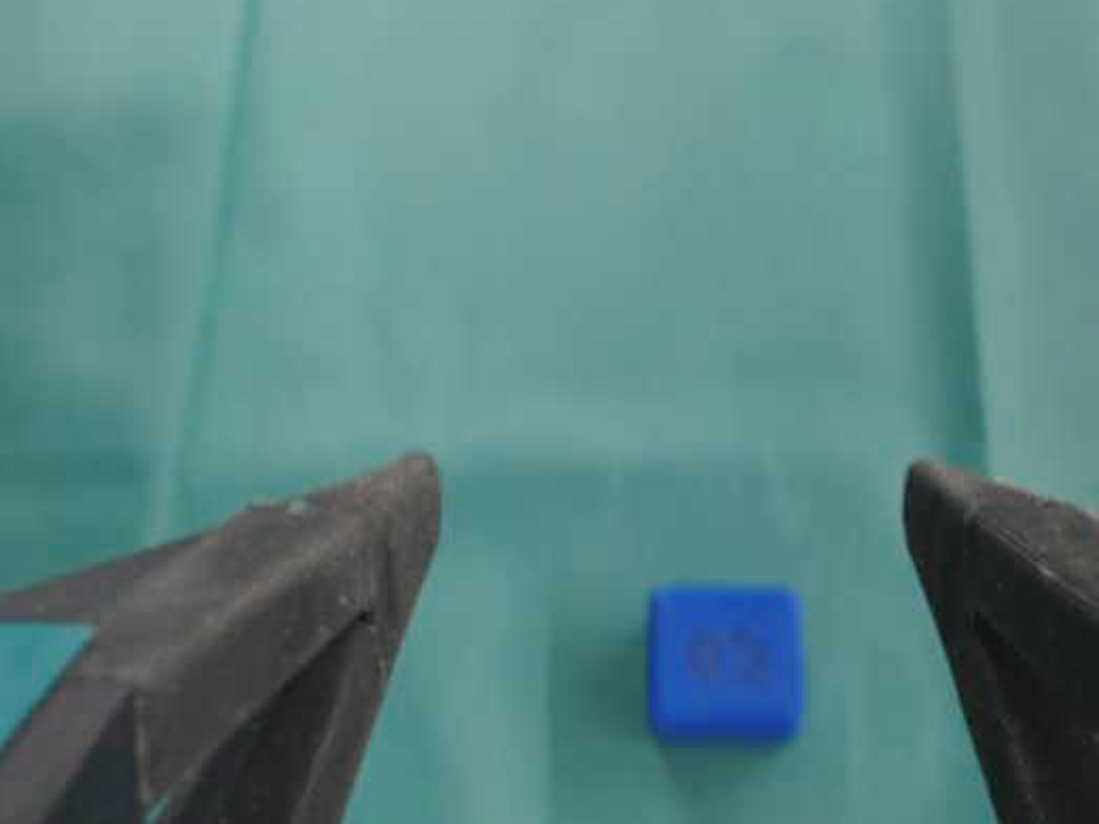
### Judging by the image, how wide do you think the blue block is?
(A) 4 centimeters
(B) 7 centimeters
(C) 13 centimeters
(A)

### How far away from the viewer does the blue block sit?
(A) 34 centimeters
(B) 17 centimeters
(A)

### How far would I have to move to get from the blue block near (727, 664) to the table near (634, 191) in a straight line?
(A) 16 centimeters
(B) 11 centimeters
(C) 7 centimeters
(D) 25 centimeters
(A)

